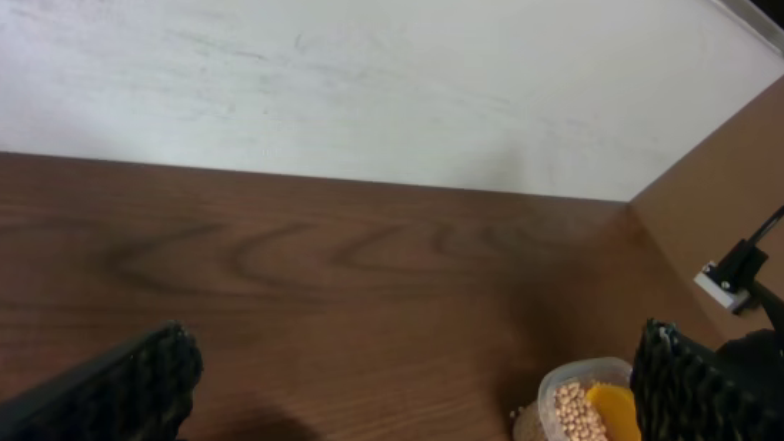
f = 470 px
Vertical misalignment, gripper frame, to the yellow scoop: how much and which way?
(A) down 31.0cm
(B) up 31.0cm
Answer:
(A) down 31.0cm
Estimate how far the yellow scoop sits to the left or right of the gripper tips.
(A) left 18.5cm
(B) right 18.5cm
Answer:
(B) right 18.5cm
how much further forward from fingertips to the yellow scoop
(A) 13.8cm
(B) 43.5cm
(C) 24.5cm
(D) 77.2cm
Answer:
(C) 24.5cm
